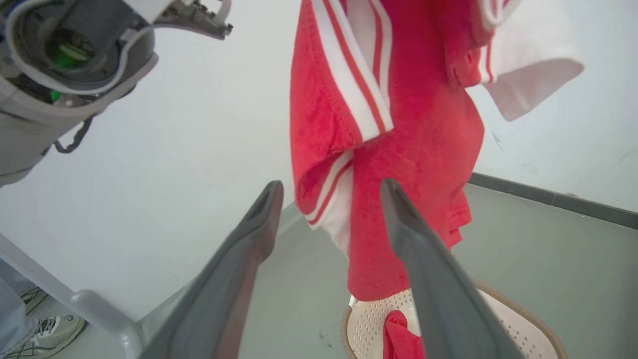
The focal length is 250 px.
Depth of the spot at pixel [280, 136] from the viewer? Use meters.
Measured from the camera, the spot at pixel [280, 136] is 0.803 meters away.
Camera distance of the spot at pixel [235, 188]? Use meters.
The range from the camera to the spot at pixel [235, 188] is 0.724 meters.
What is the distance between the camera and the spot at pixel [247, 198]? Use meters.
The depth of the spot at pixel [247, 198] is 0.771 meters.
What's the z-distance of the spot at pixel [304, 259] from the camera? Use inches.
The spot at pixel [304, 259] has a depth from the camera of 28.4 inches.
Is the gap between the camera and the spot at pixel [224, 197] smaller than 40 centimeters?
No.
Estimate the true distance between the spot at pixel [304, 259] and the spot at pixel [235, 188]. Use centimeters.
The vector from the spot at pixel [304, 259] to the spot at pixel [235, 188] has a length of 28.9 centimeters.
